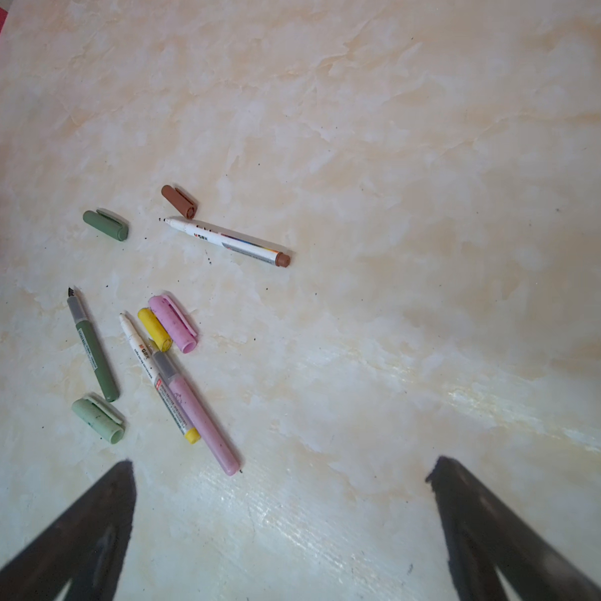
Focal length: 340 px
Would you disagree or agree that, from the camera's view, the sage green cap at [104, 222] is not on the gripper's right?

Agree

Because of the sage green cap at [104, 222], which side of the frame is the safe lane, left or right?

Right

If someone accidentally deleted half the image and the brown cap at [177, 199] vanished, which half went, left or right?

Left

